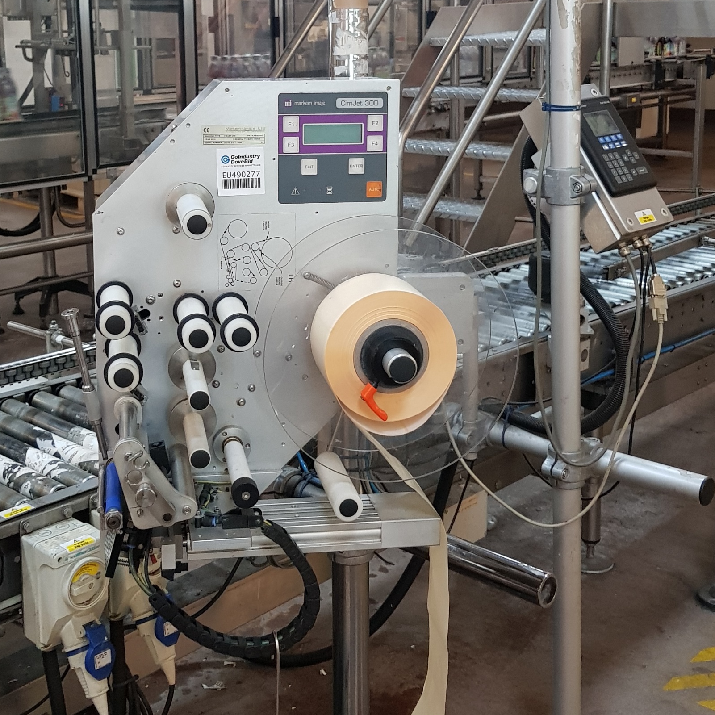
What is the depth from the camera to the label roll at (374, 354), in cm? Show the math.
Edges: (382, 273), (382, 435)
Physical size across the line of sight ≈ 19.8 cm
Size in the image = 435 - 273 = 162 px
Focal length ≈ 1090 px
Distance from the camera = focal length × physical size / size in the image = 1090 × 19.8 / 162 = 133.2 cm
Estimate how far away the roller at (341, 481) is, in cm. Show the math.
Edges: (322, 452), (355, 518)
Physical size across the line of sight ≈ 9.2 cm
Size in the image = √((355 - 322)² + (518 - 452)²) = 74 px
Distance from the camera = focal length × physical size / size in the image = 1090 × 9.2 / 74 = 135.5 cm
